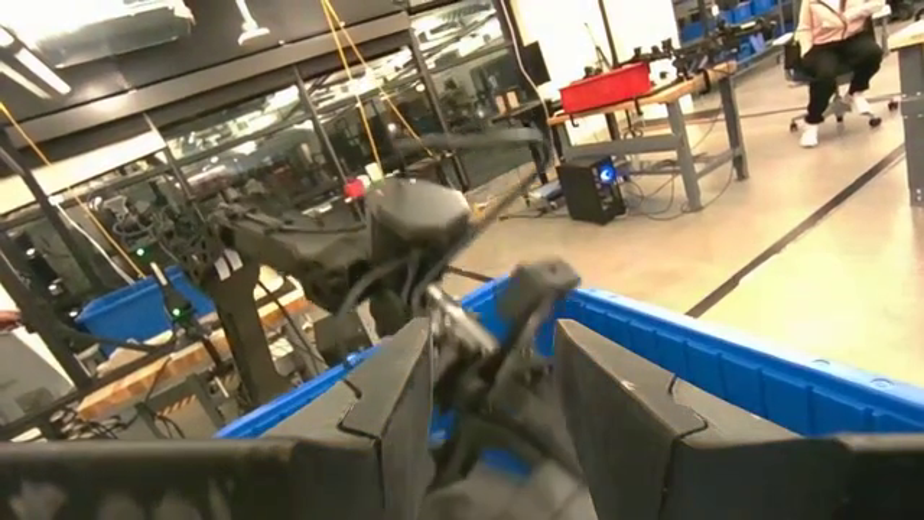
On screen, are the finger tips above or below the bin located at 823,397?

above

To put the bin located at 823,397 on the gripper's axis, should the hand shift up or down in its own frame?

down

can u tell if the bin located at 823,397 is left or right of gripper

right

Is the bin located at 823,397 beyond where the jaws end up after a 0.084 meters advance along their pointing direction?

yes

